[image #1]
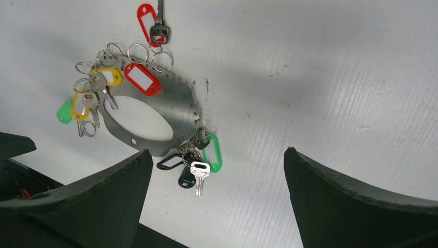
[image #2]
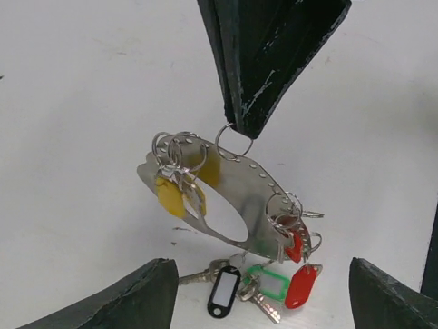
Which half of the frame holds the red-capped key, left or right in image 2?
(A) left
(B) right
B

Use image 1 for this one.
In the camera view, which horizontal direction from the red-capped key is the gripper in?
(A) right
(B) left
A

